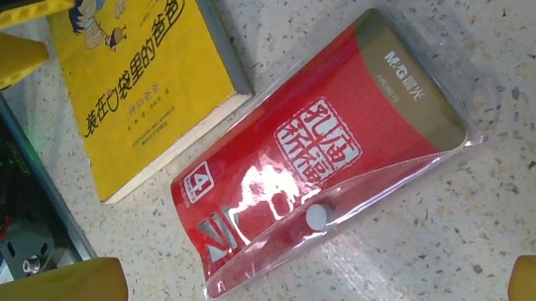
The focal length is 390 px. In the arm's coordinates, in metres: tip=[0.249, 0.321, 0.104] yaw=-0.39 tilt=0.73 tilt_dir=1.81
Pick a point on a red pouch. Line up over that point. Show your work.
Red pouch: at (319, 154)
Going straight down, the gripper lands at: (412, 228)
Offset right in the image ≈ -0.041 m
Offset up in the image ≈ 0.034 m
Image right, in the arm's axes = (cos(yaw), sin(yaw)) = (cos(-0.39), sin(-0.39)) = (0.925, -0.380)
Image up, in the arm's axes = (-sin(yaw), cos(yaw)) = (0.380, 0.925)
Move = offset right × image right + offset up × image up = -0.041 × (0.925, -0.380) + 0.034 × (0.380, 0.925) = (-0.025, 0.047) m
Target = tip + move = (0.249, 0.321) + (-0.025, 0.047) = (0.224, 0.368) m
Length of the move = √((-0.025)² + 0.047²) = 0.053 m
Lined up to begin with (within 0.02 m)? 0.053 ≥ 0.02, so no
